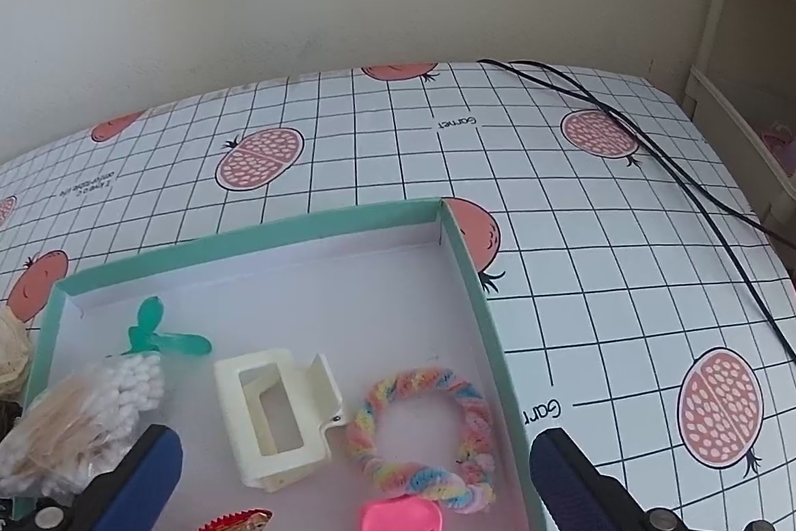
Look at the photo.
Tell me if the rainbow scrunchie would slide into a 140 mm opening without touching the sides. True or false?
True.
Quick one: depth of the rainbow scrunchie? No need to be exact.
Around 119 mm.
